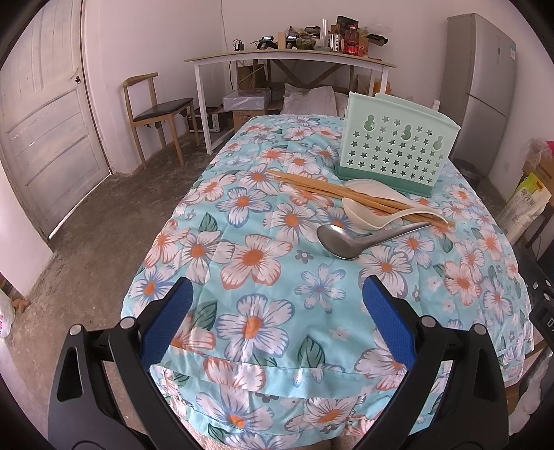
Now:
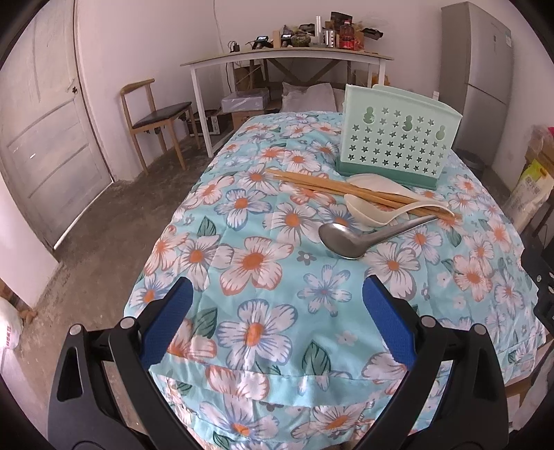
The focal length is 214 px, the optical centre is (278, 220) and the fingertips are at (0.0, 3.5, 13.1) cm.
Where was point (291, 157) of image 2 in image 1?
[292, 159]
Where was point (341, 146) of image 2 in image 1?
[341, 151]
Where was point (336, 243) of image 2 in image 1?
[333, 244]
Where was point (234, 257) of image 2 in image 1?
[235, 253]
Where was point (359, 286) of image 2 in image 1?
[354, 285]
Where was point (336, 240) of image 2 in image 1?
[333, 241]
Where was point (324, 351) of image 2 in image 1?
[319, 345]
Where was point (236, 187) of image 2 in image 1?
[238, 185]
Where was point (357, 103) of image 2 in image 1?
[359, 110]
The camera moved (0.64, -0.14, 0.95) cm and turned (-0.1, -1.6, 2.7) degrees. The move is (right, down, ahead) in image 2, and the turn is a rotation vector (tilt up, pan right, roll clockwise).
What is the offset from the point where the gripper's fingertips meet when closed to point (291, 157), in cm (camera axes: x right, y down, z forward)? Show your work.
In image 1: (292, 159)
Lens distortion: small
Without the rotation = (292, 159) rotated by (0.1, 1.6, -2.7) degrees = (295, 158)
Parallax in x = 295 - 291 = 4 px, too small to triangulate
Estimated depth: about 31.9 cm
Right of the camera: about 2.1 cm
Down from the camera: about -9.7 cm
From the fingertips = (right, down, depth) - fingertips = (2.1, -9.7, 31.9) - (0.0, 3.5, 13.1) = (2.1, -13.2, 18.8) cm
Between the fingers? no
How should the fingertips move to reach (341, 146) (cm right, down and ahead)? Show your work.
In image 1: (341, 151)
Lens distortion: small
Without the rotation = (341, 151) rotated by (0.1, 1.6, -2.7) degrees = (344, 147)
Parallax in x = 344 - 341 = 3 px, too small to triangulate
Estimated depth: about 29.9 cm
Right of the camera: about 9.6 cm
Down from the camera: about -11.1 cm
From the fingertips = (right, down, depth) - fingertips = (9.6, -11.1, 29.9) - (0.0, 3.5, 13.1) = (9.6, -14.6, 16.8) cm
Between the fingers? no
